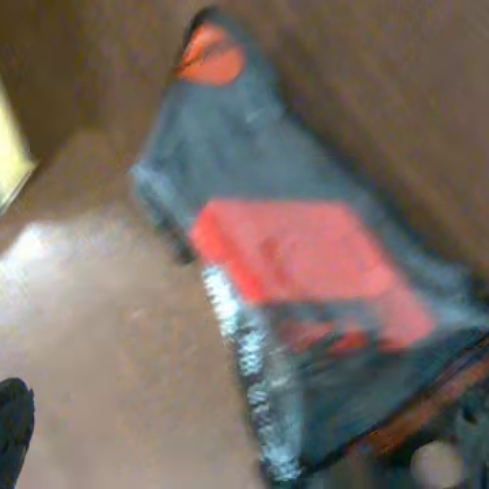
<question>how far is the hand from the dark red-and-black packet @ column 315, row 273 at the finger tips
(in millimetres) No need to be exact.</question>
<answer>34 millimetres</answer>
